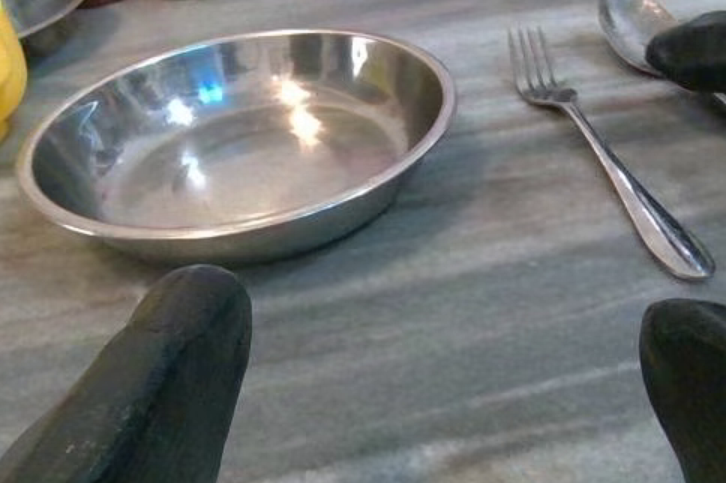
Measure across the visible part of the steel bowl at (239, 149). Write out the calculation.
Physical span ≈ 15.2 cm
Edges: (21, 186), (451, 115)
Apparent span = √((451 − 21)² + (186 − 115)²) = 436 px
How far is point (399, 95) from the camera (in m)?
0.263
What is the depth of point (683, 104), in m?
0.277
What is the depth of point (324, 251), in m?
0.216
